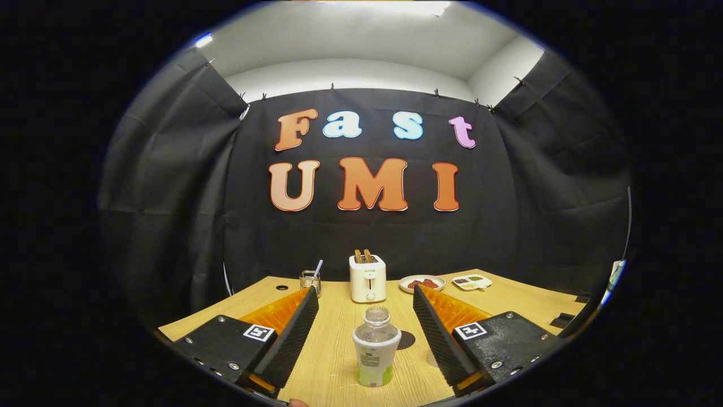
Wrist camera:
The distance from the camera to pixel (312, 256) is 84.5 cm.
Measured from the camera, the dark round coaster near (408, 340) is 30.3 cm away.
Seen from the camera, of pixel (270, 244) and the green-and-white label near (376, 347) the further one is pixel (270, 244).
